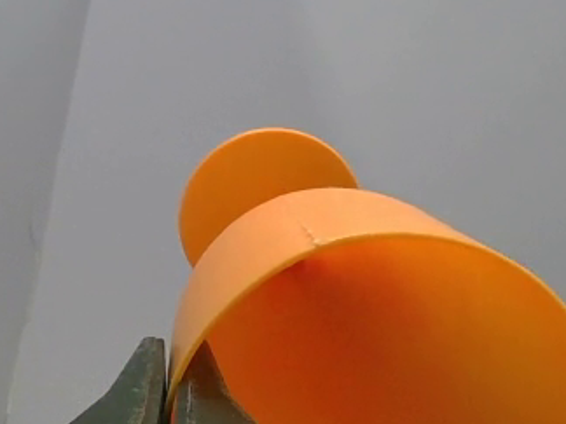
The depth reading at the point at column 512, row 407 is 6.0 in.
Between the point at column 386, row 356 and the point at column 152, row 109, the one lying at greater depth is the point at column 152, row 109.
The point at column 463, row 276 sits 6.4 in from the camera.
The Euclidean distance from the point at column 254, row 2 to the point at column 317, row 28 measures 3.4 in.
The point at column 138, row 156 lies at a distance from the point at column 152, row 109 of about 2.5 in.
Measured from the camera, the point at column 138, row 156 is 35.0 in away.
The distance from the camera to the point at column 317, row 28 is 31.6 in.
